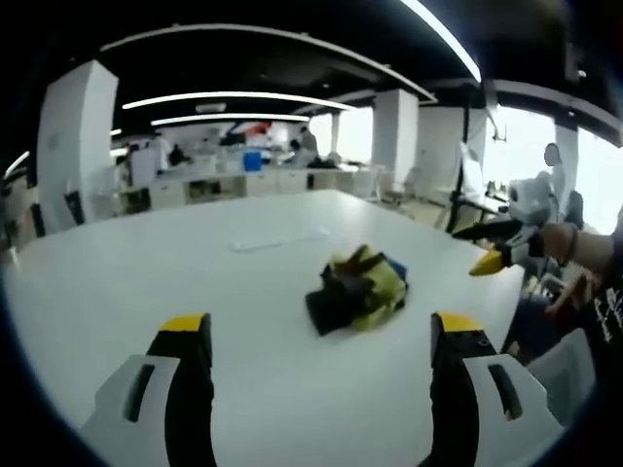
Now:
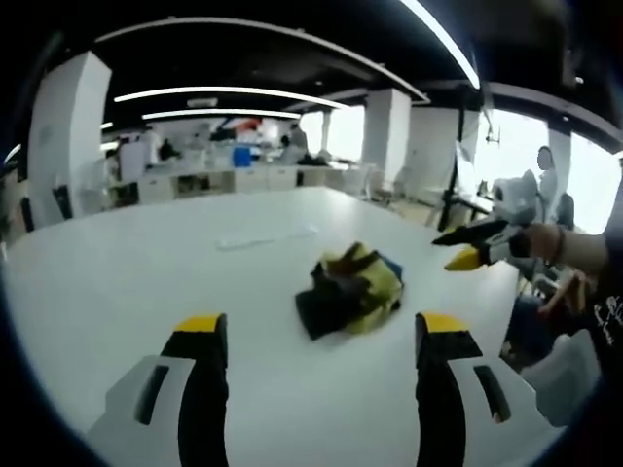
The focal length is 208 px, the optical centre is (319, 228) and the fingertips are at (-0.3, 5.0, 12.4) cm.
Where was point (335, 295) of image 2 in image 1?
[341, 294]
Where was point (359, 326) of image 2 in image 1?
[364, 323]
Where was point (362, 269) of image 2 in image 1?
[367, 271]
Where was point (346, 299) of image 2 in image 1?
[350, 297]
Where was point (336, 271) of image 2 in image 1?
[344, 272]
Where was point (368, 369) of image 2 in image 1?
[371, 363]
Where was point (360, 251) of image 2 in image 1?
[366, 253]
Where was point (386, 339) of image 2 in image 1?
[391, 336]
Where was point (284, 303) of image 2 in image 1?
[294, 303]
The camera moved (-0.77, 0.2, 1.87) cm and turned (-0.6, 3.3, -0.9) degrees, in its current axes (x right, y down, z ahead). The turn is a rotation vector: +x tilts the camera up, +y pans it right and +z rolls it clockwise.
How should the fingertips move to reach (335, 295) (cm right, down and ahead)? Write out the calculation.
In image 1: (341, 294)
Lens distortion: small
Without the rotation = (341, 294) rotated by (0.6, -3.3, 0.9) degrees = (328, 292)
Shift in x = 328 - 335 = -7 px, too small to triangulate
Depth ≈ 28.5 cm
Right of the camera ≈ 2.3 cm
Down from the camera ≈ 9.5 cm
From the fingertips = (right, down, depth) - fingertips = (2.3, 9.5, 28.5) - (-0.3, 5.0, 12.4) = (2.6, 4.5, 16.1) cm
Between the fingers? no
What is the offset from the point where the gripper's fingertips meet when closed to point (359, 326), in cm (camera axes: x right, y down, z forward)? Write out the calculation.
In image 1: (364, 323)
Lens distortion: small
Without the rotation = (364, 323) rotated by (0.6, -3.3, 0.9) degrees = (350, 320)
Shift in x = 350 - 359 = -9 px, too small to triangulate
Depth ≈ 27.7 cm
Right of the camera ≈ 6.0 cm
Down from the camera ≈ 14.4 cm
From the fingertips = (right, down, depth) - fingertips = (6.0, 14.4, 27.7) - (-0.3, 5.0, 12.4) = (6.3, 9.4, 15.3) cm
Between the fingers? no
